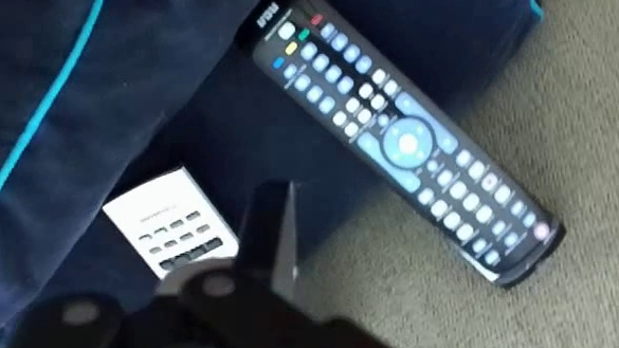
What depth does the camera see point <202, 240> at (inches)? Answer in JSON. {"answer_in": 16.7}
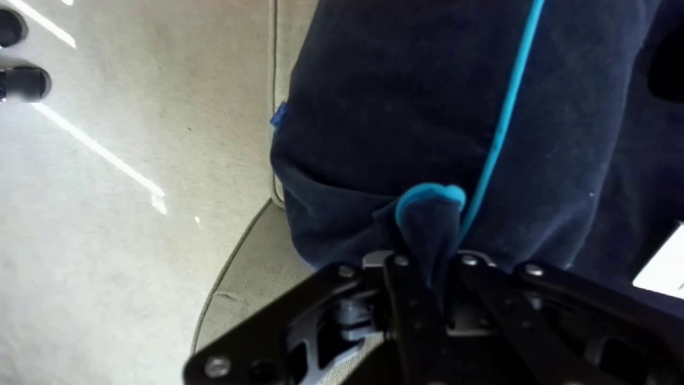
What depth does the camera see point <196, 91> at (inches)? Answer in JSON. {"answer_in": 45.5}
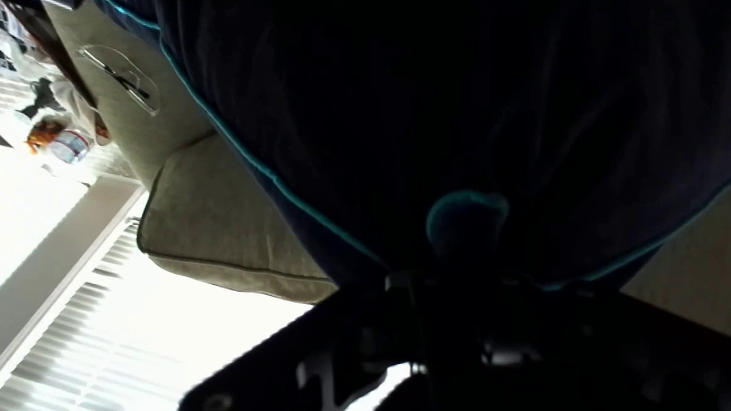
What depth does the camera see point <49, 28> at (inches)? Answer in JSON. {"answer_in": 30.5}
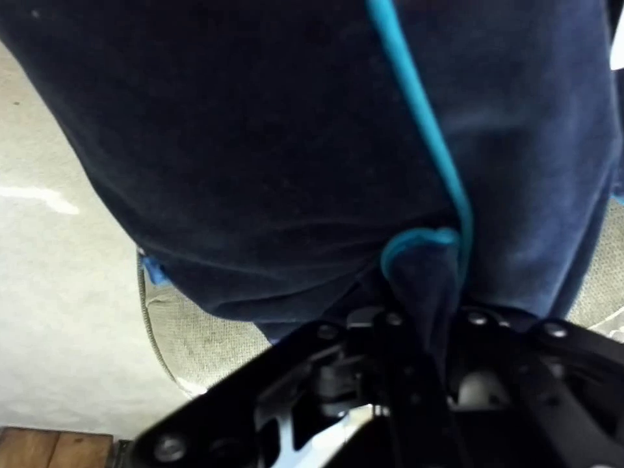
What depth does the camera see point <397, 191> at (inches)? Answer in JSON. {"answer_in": 5.5}
